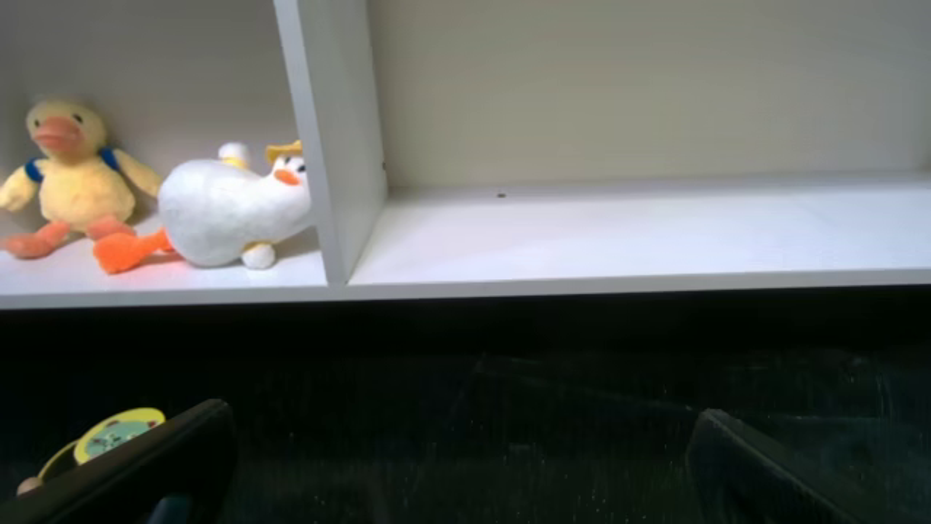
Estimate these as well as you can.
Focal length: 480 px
Is the straight-line distance from the robot's fingertips to the yellow duck plush seen at (x=76, y=179) more than 19 cm? (Y/N)
Y.
Name the horizontal direction in the image that the white duck plush seen at (x=230, y=210) should be moved to align with the gripper.
Right.
